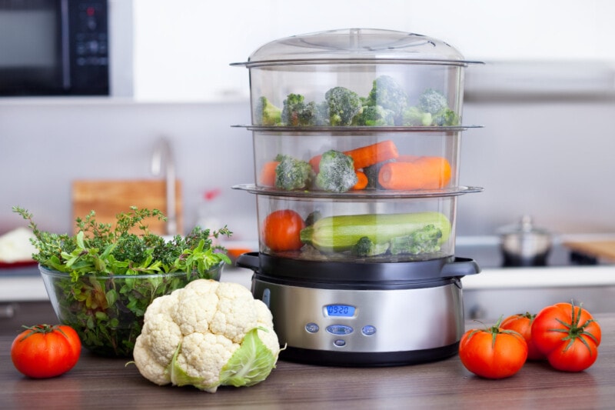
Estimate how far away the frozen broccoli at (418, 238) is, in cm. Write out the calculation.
Edge pixels: (389, 244), (442, 237)
Real size ≈ 6.1 cm
Apparent size = √((442 − 389)² + (244 − 237)²) = 53 px
Focal length ≈ 1110 px
Depth = focal length × real size / apparent size = 1110 × 6.1 / 53 = 127.8 cm
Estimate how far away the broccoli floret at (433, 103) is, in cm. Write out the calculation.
Edge pixels: (418, 104), (447, 104)
Real size ≈ 3.3 cm
Apparent size = 447 − 418 = 29 px
Depth = focal length × real size / apparent size = 1110 × 3.3 / 29 = 126.3 cm
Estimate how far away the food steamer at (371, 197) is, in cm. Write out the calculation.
Edge pixels: (357, 29), (357, 365)
Real size ≈ 37.8 cm
Apparent size = 365 − 29 = 336 px
Depth = focal length × real size / apparent size = 1110 × 37.8 / 336 = 124.9 cm
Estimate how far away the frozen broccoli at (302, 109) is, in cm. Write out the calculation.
Edge pixels: (281, 111), (324, 111)
Real size ≈ 4.8 cm
Apparent size = 324 − 281 = 43 px
Depth = focal length × real size / apparent size = 1110 × 4.8 / 43 = 123.9 cm
